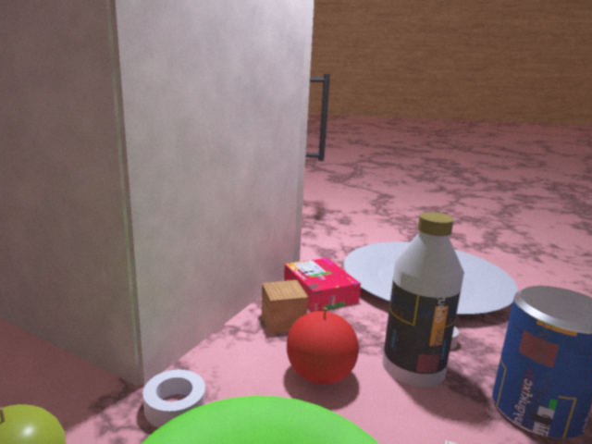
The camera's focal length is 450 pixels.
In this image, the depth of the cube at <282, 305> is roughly 0.505 m.
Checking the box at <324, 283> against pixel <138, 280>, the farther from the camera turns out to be the box at <324, 283>.
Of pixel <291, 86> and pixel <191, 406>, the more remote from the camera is pixel <291, 86>.
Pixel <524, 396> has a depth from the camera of 0.388 m.
